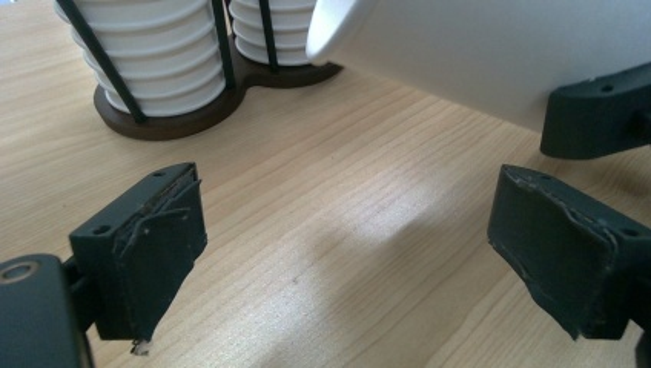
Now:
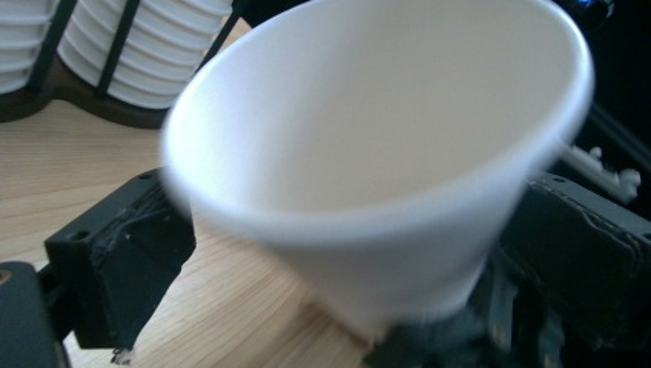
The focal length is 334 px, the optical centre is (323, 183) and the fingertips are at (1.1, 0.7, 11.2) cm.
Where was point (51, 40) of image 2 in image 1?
[222, 39]
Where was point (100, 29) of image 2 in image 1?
[251, 11]
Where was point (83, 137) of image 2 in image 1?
[275, 109]
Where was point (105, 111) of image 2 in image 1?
[283, 81]
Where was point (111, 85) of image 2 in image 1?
[277, 56]
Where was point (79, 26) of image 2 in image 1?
[238, 18]
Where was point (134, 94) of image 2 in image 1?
[296, 55]
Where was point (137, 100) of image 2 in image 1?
[301, 59]
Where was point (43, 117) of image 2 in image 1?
[244, 105]
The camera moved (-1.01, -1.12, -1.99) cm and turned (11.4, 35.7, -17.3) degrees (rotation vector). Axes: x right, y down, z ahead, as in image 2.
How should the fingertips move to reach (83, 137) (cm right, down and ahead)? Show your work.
In image 1: (275, 109)
Lens distortion: small
With the camera's turn undone = (275, 109) rotated by (-11.4, -35.7, 17.3) degrees = (39, 113)
Shift in x = 39 - 83 = -44 px
Pixels from centre = 39 - 323 = -284 px
Depth = (focal length × move right - pixels from centre × move ahead) / shift = (334 × (-1.01) - (-284) × (-1.99)) / (-44) = (-337.34 - 565.16) / (-44) = -902.5 / (-44) = 20.5 cm
Right of the camera ≈ -14.9 cm
Down from the camera ≈ -2.9 cm
Offset = (right, down, depth) - fingertips = (-14.9, -2.9, 20.5) - (1.1, 0.7, 11.2) = (-16.0, -3.6, 9.3) cm
Between the fingers? no
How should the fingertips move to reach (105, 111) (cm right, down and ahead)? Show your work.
In image 1: (283, 81)
Lens distortion: small, but the point shifts too little to triangulate reliably
Estimated depth ≈ 23.1 cm
Right of the camera ≈ -15.3 cm
Down from the camera ≈ -5.0 cm
Offset = (right, down, depth) - fingertips = (-15.3, -5.0, 23.1) - (1.1, 0.7, 11.2) = (-16.4, -5.7, 11.9) cm
Between the fingers? no
